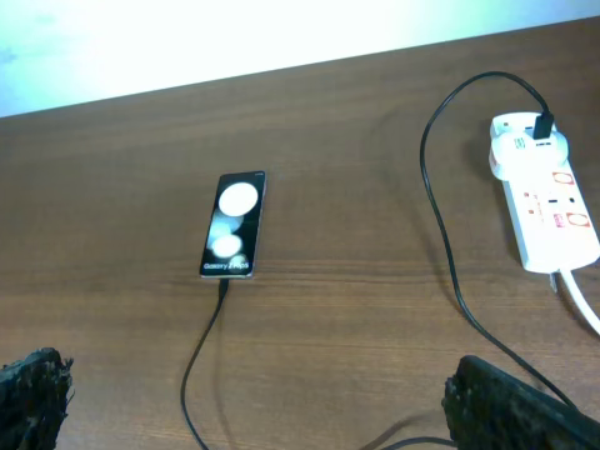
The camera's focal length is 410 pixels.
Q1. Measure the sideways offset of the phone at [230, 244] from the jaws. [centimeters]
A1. Left 4.3 centimeters

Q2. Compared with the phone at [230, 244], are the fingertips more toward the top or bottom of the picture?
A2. Bottom

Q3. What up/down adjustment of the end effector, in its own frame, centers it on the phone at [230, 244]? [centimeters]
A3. Down 17.1 centimeters

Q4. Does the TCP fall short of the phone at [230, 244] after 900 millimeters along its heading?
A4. Nope

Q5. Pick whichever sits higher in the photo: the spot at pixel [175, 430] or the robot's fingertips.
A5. The robot's fingertips

